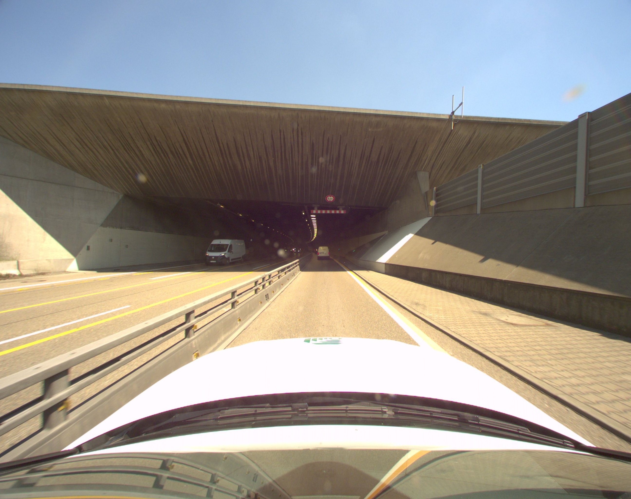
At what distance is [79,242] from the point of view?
621 inches

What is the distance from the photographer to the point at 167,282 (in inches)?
444

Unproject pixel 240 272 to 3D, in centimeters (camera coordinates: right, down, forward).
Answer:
(-529, 161, 1566)

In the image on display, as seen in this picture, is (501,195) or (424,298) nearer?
(424,298)

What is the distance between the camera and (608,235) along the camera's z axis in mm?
5388

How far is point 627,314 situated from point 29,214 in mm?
25764

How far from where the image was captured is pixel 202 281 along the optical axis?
1168 centimetres

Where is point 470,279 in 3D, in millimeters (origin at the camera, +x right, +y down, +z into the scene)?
(4976, 1005, 7793)

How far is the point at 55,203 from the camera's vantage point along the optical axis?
1563 centimetres

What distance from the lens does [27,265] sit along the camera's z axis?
42.0 feet

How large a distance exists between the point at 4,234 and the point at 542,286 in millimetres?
24700

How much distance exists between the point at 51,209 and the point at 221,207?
10.5 meters

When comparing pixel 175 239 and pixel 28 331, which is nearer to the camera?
pixel 28 331

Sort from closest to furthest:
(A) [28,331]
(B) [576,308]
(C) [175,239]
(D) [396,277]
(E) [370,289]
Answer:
(A) [28,331] < (B) [576,308] < (E) [370,289] < (D) [396,277] < (C) [175,239]

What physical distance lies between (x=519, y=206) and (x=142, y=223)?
1028 inches

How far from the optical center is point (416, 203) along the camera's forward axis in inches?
636

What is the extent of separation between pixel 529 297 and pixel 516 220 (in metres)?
3.63

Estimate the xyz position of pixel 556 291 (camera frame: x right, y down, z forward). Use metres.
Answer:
(5.35, 0.97, 5.34)

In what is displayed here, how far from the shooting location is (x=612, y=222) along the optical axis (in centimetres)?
557

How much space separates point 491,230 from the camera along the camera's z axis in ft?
29.0

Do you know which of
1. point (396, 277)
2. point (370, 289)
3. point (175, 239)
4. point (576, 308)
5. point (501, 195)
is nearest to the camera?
point (576, 308)

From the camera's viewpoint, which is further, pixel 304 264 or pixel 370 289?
pixel 304 264

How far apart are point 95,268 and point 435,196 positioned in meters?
23.6
